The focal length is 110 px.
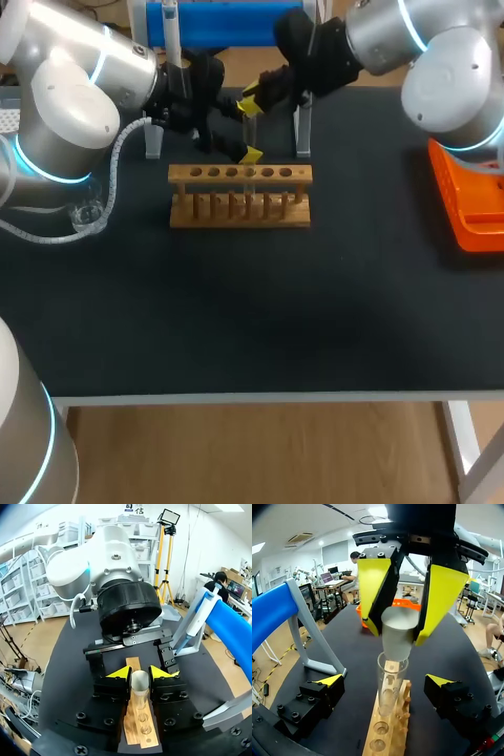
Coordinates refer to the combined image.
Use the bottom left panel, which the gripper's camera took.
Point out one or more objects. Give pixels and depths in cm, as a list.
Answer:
- pipette [193, 620]: 22.6 cm

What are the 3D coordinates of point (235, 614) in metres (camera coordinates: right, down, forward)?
(0.215, -0.031, 0.137)

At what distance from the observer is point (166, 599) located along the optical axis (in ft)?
7.695

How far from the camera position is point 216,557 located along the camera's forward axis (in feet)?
5.445

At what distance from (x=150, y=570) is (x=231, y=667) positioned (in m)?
2.229

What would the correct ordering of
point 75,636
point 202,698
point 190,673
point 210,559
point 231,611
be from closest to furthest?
1. point 231,611
2. point 202,698
3. point 190,673
4. point 75,636
5. point 210,559

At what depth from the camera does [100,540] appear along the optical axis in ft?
0.549

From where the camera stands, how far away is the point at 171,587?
89.66 inches

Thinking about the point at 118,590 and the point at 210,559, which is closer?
the point at 118,590

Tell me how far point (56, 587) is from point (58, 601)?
2.085 meters

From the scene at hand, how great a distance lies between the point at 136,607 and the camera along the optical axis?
0.295 ft

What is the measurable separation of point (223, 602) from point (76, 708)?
0.487 m

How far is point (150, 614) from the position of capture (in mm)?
108

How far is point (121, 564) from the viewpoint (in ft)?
0.494

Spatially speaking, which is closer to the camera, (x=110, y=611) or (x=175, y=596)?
(x=110, y=611)

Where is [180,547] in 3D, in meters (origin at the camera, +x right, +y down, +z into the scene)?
(1.094, -1.761, 1.642)

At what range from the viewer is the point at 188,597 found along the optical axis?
2449 mm

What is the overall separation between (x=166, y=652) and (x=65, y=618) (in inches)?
88.67
